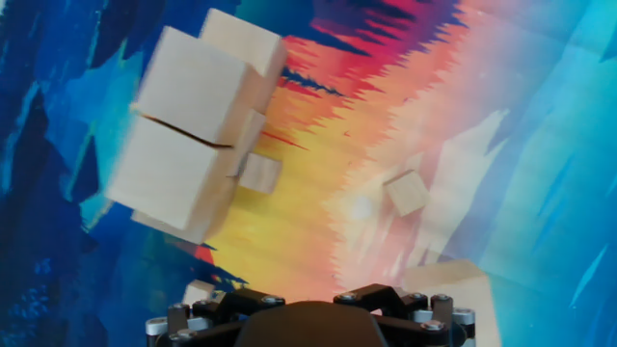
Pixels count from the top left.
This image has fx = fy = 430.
Give your best guess for how wide the block at (200, 85) is.
3.0 inches
Where along the depth axis is the block at (200, 85), counting from the camera?
11.4 inches
